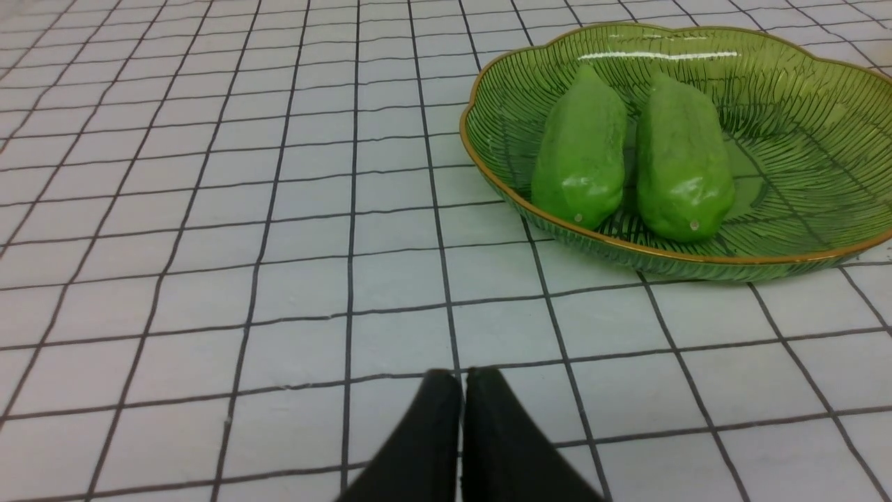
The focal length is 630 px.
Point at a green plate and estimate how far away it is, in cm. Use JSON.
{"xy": [803, 105], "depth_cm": 39.4}
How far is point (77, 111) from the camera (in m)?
0.456
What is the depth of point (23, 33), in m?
0.567
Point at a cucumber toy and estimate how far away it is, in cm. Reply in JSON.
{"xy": [580, 169], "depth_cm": 30.9}
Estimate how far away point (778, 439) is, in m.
0.244
